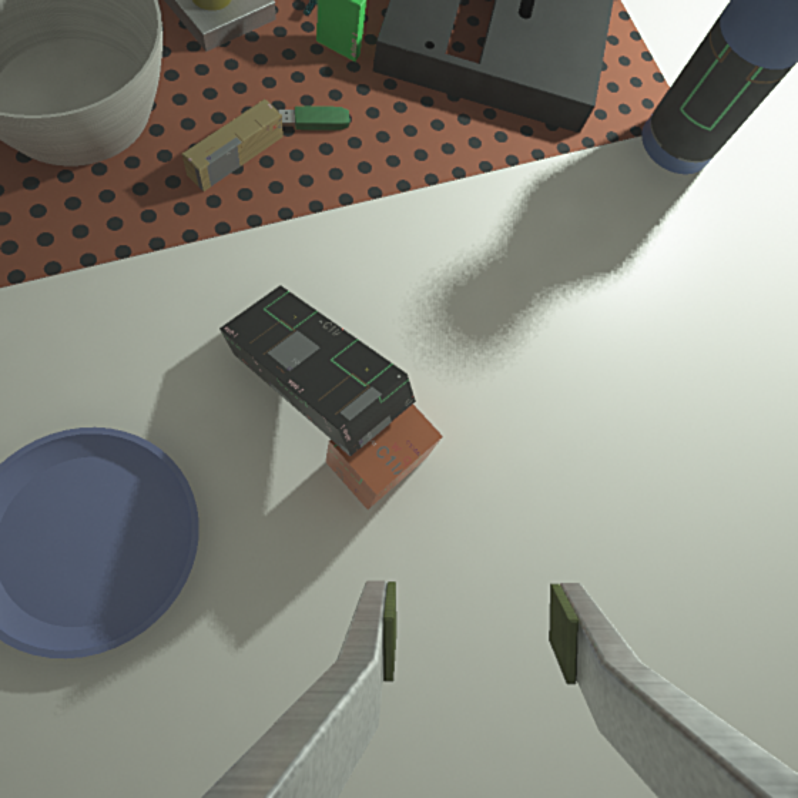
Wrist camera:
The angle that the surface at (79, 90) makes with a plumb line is 90 deg.
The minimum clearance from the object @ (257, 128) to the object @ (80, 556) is 18.7 cm.
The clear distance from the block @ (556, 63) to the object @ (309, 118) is 5.0 cm.
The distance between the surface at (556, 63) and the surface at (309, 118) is 20.1 cm.
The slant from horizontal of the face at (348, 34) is 90 deg.
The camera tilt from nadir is 20 deg.
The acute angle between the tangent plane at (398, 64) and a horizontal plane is 90 deg.
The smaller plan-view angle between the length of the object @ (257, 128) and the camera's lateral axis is 45 deg.
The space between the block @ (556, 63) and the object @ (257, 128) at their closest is 9.9 cm.
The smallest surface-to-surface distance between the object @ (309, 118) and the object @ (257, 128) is 0.4 cm.
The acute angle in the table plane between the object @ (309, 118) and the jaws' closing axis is 6 deg.
